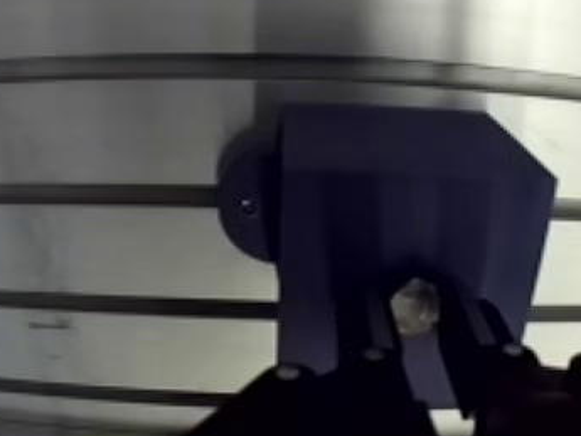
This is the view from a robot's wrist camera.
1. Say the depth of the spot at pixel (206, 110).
approximately 22.9 centimeters
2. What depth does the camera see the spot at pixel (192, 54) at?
approximately 22.3 centimeters
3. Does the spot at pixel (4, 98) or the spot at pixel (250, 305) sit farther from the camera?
the spot at pixel (250, 305)
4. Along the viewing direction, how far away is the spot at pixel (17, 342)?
approximately 27.2 centimeters
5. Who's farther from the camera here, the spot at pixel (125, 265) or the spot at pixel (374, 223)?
the spot at pixel (125, 265)
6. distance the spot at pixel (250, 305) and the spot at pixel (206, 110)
approximately 8.7 centimeters
